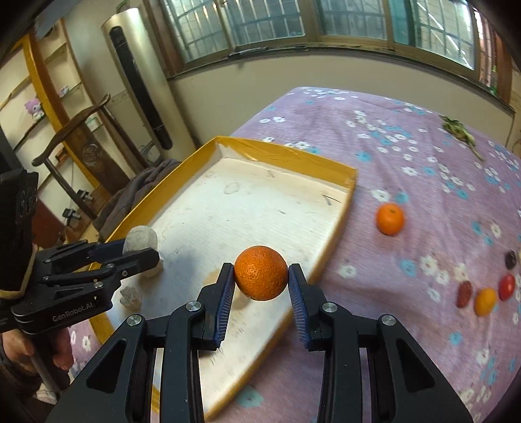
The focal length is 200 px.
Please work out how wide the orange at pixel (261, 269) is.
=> 0.031 m.
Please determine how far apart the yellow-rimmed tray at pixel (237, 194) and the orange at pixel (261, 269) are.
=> 0.177 m.
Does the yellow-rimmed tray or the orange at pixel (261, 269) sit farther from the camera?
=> The yellow-rimmed tray.
